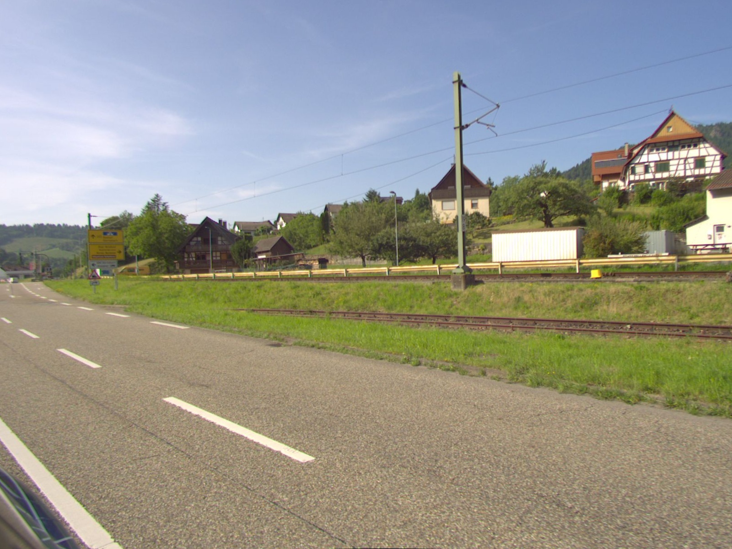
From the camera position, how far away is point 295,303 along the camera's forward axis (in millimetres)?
20494

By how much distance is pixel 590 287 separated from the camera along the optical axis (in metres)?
13.4

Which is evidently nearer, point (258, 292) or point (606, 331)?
point (606, 331)

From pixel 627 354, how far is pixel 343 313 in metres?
10.9

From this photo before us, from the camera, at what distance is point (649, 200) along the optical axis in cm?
5357

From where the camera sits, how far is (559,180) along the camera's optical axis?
45.9 metres

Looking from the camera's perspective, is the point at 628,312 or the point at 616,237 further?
the point at 616,237

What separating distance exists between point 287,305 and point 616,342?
14386 millimetres

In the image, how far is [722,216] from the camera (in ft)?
116

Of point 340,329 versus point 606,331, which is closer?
point 606,331

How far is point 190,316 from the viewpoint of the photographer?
53.5ft

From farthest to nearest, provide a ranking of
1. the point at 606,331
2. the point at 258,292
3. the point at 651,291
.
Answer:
the point at 258,292 > the point at 651,291 > the point at 606,331

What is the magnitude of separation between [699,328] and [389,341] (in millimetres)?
6805

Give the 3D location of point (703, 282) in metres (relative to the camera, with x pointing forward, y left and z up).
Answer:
(11.82, -9.06, -0.20)

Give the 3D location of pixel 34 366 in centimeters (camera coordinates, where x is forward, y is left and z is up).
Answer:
(846, 591, -160)

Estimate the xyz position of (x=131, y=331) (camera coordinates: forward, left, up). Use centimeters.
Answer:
(1387, 692, -165)

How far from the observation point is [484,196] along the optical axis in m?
68.6

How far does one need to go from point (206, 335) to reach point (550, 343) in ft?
29.1

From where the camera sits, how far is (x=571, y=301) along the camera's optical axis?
13.2 metres

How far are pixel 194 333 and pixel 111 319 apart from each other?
24.4ft

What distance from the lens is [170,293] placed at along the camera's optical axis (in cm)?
2896

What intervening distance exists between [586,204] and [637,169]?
66.5ft

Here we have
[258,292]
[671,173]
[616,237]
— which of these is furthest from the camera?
[671,173]
